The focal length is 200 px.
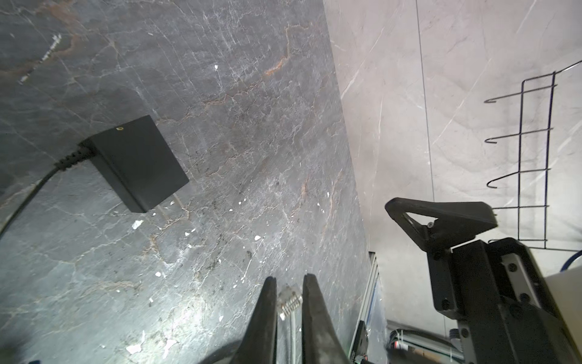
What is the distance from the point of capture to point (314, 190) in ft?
1.184

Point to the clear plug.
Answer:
[289,299]

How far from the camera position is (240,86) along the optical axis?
0.234 meters

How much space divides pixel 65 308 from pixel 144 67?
0.150m

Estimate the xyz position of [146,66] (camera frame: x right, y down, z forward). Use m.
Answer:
(-0.109, -0.075, 0.154)

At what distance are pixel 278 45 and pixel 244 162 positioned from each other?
0.184 meters

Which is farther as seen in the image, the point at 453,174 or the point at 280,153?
the point at 453,174

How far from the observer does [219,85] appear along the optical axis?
0.209 m

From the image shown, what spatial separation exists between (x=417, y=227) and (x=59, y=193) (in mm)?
258

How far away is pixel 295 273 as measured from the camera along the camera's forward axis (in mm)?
294

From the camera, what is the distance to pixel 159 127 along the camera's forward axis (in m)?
0.158

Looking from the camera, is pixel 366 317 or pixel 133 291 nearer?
pixel 133 291

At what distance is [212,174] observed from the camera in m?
0.194

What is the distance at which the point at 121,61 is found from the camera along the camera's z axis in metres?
0.141

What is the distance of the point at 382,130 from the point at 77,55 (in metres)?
0.569

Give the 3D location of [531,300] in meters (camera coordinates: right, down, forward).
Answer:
(0.161, 0.080, 0.135)

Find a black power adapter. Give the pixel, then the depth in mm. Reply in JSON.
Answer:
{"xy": [135, 164], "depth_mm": 123}

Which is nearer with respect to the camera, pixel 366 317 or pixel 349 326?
pixel 349 326

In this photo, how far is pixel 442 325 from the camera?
0.644 meters
